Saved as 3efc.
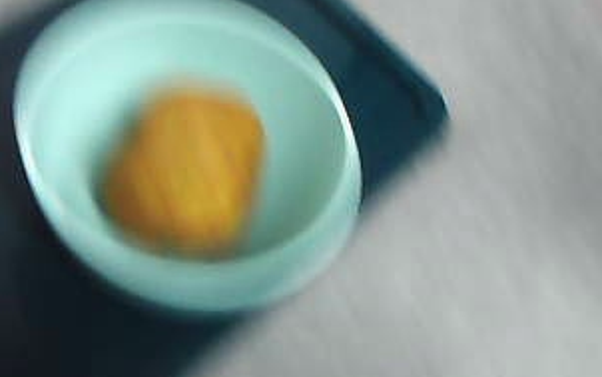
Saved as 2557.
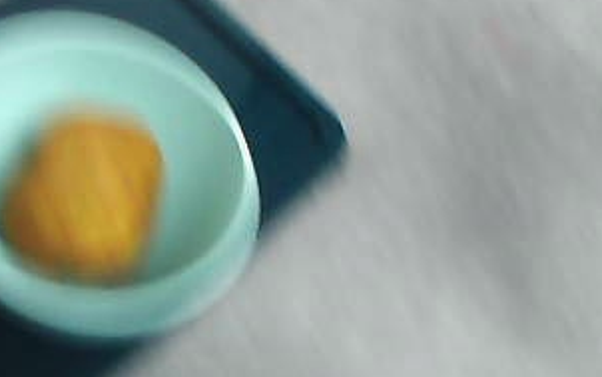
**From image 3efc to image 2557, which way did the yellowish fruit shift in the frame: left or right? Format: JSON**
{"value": "left"}

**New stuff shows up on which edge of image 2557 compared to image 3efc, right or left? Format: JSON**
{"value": "right"}

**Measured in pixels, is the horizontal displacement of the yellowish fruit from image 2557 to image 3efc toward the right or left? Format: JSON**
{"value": "right"}

